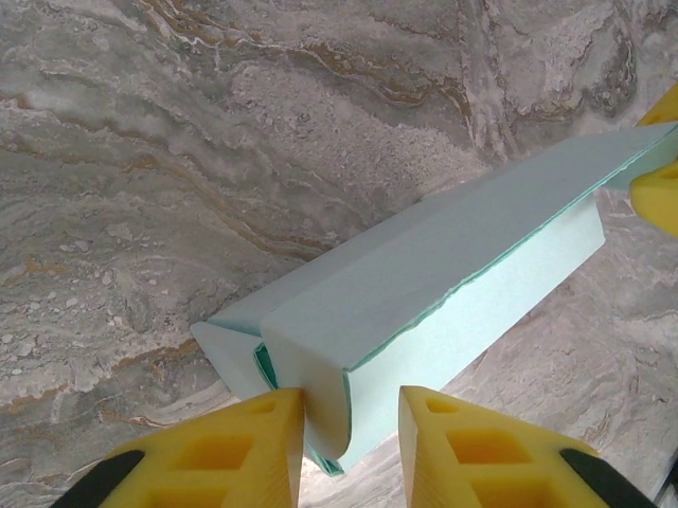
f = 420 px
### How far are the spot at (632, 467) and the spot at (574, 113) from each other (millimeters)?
Roughly 295 millimetres

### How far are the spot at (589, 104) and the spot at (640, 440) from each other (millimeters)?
Roughly 290 millimetres

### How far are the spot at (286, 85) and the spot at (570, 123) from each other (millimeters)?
Roughly 251 millimetres

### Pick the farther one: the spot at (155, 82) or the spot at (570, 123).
The spot at (570, 123)

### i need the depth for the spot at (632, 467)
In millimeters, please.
Roughly 333 millimetres

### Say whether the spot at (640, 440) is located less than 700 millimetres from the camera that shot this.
Yes

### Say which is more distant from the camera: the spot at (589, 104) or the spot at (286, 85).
The spot at (589, 104)

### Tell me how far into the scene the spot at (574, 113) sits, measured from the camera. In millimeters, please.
Roughly 350 millimetres

